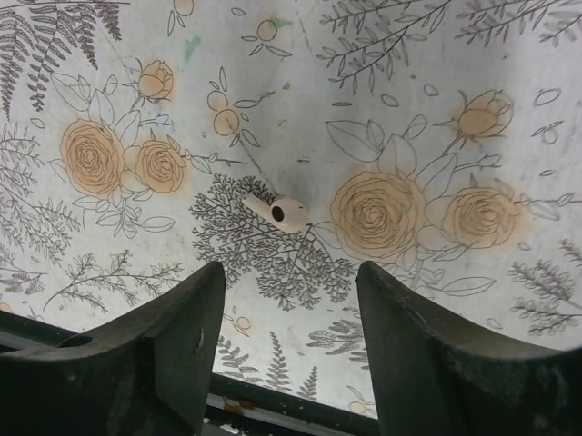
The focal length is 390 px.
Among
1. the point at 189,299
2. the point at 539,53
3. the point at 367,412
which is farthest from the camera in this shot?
the point at 367,412

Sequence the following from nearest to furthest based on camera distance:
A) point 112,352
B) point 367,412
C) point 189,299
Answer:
point 112,352 < point 189,299 < point 367,412

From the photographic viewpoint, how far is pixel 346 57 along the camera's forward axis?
0.15m

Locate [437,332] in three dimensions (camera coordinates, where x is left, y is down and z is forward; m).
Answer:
(-0.030, 0.023, 0.079)

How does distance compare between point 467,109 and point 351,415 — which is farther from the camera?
point 351,415

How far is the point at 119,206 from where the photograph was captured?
207 millimetres

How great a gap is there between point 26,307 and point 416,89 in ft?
0.87

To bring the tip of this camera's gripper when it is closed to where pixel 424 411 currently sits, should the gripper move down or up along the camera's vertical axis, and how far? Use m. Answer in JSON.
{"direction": "down", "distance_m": 0.017}

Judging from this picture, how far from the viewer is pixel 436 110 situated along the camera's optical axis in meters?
0.15

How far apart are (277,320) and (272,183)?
71 millimetres

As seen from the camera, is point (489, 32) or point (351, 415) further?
point (351, 415)

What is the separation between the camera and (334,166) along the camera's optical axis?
0.552 ft

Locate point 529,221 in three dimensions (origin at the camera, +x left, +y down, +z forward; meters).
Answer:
(-0.093, 0.001, 0.152)

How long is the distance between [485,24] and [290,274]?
129mm

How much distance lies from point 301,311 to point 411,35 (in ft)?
0.42

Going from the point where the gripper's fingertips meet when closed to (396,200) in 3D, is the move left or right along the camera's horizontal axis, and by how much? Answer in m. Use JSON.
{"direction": "right", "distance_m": 0.044}

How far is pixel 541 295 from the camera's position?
0.520 feet

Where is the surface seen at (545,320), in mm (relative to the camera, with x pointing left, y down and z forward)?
(-106, 43, 161)

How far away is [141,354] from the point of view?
0.07m

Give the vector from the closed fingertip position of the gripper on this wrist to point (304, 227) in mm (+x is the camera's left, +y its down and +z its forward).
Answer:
(-6, -16, 31)

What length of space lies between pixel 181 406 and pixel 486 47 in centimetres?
15.1

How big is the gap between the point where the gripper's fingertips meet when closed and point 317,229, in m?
0.04

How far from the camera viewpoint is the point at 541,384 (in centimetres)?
4.4

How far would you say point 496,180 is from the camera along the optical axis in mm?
151

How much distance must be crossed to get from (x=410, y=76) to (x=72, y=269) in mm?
210

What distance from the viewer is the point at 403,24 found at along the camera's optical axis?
14.5cm
